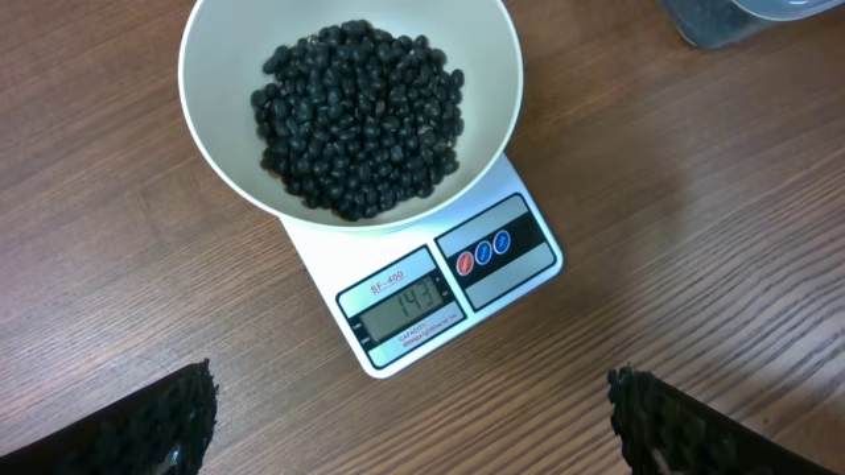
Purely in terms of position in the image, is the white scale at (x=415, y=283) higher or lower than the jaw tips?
higher
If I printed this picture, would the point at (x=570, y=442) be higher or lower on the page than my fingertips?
lower
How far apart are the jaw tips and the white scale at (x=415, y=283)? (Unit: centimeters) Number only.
18.1
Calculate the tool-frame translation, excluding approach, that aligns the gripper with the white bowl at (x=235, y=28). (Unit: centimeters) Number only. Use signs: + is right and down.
[-10.2, -7.3]
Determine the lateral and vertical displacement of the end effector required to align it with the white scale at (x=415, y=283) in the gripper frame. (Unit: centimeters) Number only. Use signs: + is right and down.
[-0.5, 7.5]
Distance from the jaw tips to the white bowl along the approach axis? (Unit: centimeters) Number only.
18.8
